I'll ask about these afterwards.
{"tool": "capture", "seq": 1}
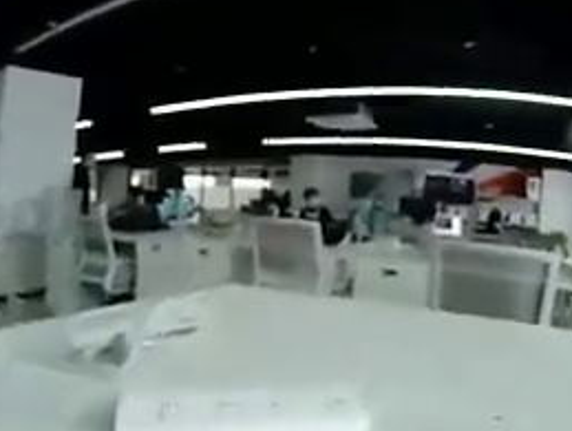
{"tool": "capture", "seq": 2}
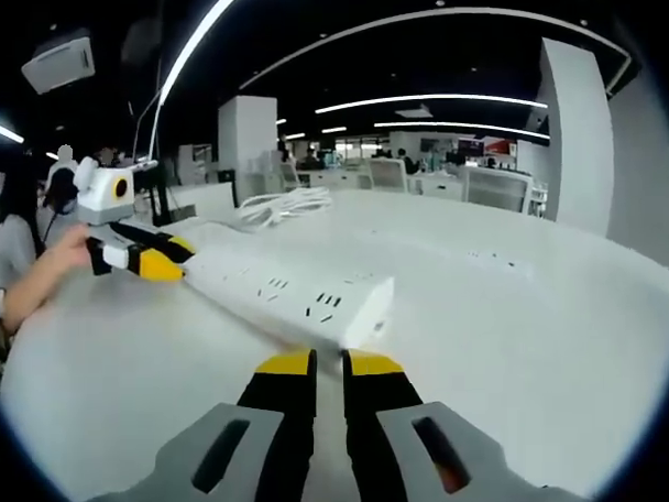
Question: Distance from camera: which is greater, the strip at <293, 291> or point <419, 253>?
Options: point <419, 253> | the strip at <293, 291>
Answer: point <419, 253>

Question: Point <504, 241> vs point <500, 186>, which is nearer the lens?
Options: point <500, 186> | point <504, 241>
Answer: point <504, 241>

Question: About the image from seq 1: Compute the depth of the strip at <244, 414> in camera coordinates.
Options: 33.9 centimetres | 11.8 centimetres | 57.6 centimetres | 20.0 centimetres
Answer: 33.9 centimetres

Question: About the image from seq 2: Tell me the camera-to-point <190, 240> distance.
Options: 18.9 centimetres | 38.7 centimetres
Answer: 38.7 centimetres

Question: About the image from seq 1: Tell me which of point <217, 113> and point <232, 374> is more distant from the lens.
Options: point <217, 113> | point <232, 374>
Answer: point <217, 113>

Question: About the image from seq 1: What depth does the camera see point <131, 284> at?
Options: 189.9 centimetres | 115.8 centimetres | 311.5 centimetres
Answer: 311.5 centimetres

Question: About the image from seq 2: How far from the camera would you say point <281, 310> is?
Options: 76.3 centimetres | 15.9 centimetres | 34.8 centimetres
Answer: 15.9 centimetres

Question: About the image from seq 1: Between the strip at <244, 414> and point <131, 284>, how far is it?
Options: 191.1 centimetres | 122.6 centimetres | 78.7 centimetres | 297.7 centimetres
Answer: 297.7 centimetres

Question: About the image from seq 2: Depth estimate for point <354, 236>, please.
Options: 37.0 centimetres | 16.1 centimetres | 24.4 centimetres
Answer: 37.0 centimetres

